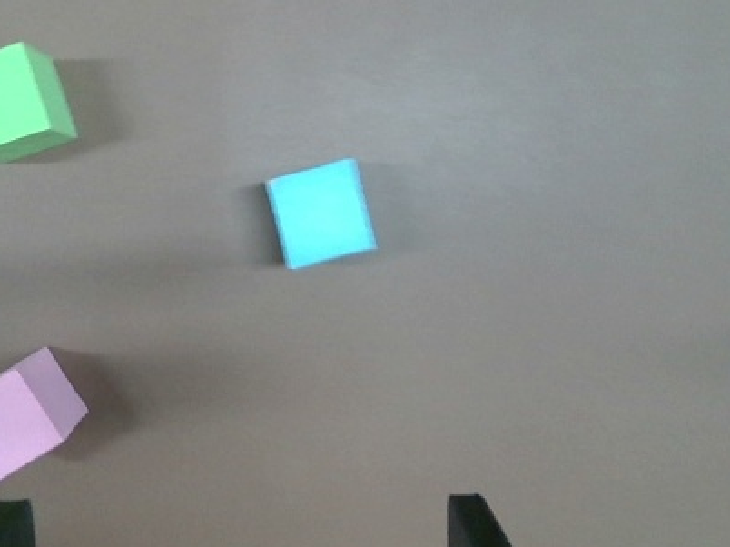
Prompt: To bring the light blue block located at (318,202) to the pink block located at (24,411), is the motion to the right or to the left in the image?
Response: Left

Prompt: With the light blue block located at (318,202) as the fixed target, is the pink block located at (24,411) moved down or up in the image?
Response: Up

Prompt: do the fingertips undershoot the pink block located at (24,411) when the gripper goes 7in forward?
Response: Yes

